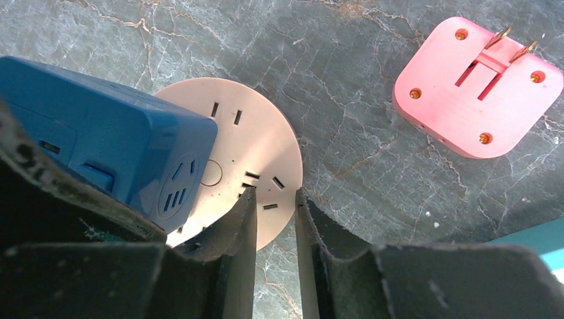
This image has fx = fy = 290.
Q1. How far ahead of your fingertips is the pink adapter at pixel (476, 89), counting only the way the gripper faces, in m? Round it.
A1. Around 0.03 m

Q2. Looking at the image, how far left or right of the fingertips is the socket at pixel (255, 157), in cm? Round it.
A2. Left: 1 cm

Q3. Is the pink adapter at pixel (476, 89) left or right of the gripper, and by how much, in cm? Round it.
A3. Right: 10 cm

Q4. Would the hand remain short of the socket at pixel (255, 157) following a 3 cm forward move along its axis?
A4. No

